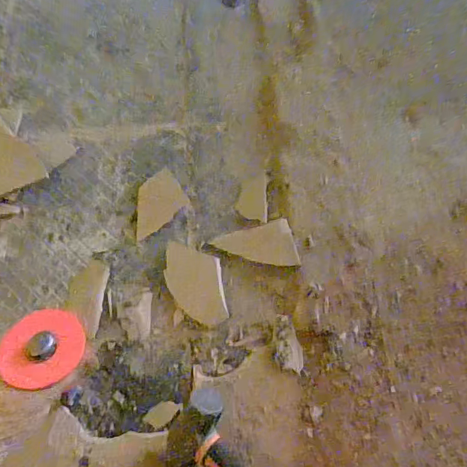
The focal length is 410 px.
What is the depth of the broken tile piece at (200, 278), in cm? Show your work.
Edge pixels: (187, 246), (201, 324)
Actual size ~ 10.8 cm
Size in the image = sqrt((201 - 187)**2 + (324 - 246)**2) = 79 px
Depth = focal length * actual size / size in the image = 410 * 10.8 / 79 = 56.1 cm
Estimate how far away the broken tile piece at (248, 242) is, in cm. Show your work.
Edge pixels: (207, 243), (287, 221)
Actual size ~ 11.7 cm
Size in the image = sqrt((287 - 207)**2 + (243 - 221)**2) = 83 px
Depth = focal length * actual size / size in the image = 410 * 11.7 / 83 = 57.8 cm
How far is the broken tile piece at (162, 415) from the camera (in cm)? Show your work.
Edge pixels: (173, 401), (151, 428)
Actual size ~ 4.2 cm
Size in the image = sqrt((173 - 151)**2 + (428 - 401)**2) = 35 px
Depth = focal length * actual size / size in the image = 410 * 4.2 / 35 = 49.2 cm
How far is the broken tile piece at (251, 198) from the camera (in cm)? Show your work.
Edge pixels: (261, 172), (261, 223)
Actual size ~ 7.6 cm
Size in the image = 223 - 172 = 51 px
Depth = focal length * actual size / size in the image = 410 * 7.6 / 51 = 61.1 cm
